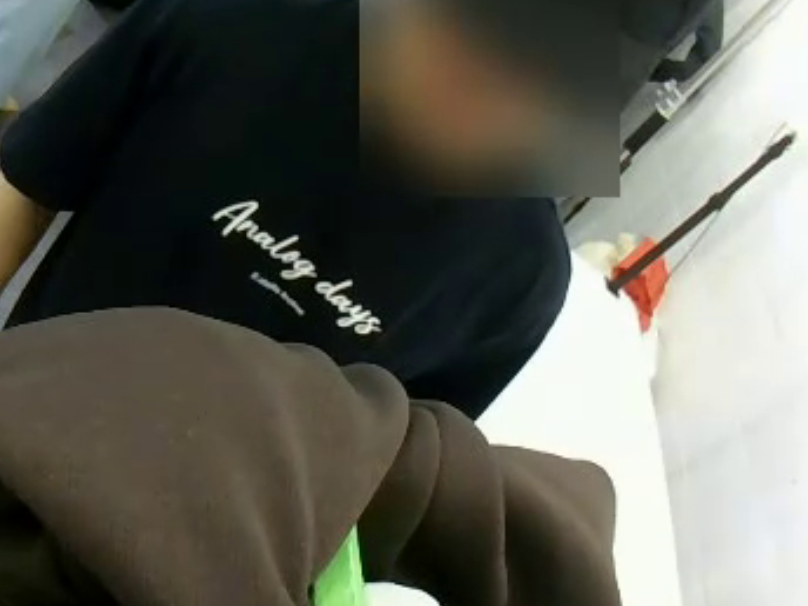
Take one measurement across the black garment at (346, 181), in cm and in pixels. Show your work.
True size ≈ 45.6 cm
Opposite edges: (21, 117), (558, 224)
Apparent size = √((558 − 21)² + (224 − 117)²) = 548 px
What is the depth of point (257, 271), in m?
0.646
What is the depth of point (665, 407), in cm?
229.9
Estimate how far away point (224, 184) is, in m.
0.623
